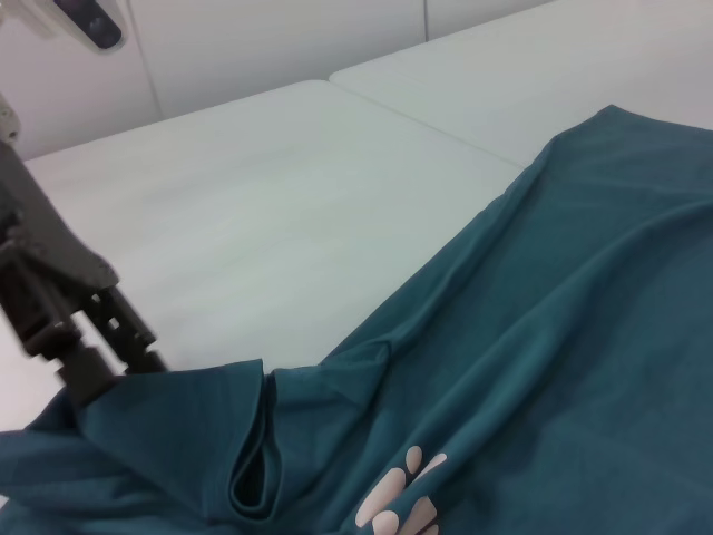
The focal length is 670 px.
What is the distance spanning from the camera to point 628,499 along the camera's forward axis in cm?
30.5

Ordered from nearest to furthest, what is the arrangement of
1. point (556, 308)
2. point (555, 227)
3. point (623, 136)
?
point (556, 308) < point (555, 227) < point (623, 136)

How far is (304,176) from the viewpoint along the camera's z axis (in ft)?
2.10

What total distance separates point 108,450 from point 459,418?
17.4 centimetres

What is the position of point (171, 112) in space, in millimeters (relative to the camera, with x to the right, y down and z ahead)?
(-247, -203, 875)

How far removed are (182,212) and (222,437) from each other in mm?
305

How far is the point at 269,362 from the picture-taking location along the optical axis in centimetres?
42.0

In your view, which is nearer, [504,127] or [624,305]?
[624,305]

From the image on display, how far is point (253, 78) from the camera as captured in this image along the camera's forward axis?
905 mm

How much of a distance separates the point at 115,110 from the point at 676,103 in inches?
25.20

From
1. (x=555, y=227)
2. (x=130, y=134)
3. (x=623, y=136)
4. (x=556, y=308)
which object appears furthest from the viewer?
(x=130, y=134)

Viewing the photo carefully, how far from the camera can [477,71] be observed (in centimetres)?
83.0

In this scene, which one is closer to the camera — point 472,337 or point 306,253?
point 472,337

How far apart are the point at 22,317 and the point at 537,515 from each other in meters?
0.25

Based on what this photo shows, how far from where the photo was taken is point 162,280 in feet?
1.69

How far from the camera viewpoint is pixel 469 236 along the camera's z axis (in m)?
0.51

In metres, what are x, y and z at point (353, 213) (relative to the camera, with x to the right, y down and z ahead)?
(-0.008, -0.047, 0.568)

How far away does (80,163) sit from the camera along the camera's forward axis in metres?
0.73

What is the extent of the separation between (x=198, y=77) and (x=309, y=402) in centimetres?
61.3

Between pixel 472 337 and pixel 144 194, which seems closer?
pixel 472 337

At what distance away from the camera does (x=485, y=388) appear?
1.162ft

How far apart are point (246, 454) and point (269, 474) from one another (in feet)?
0.05

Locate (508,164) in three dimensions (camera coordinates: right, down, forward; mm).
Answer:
(131, -95, 610)
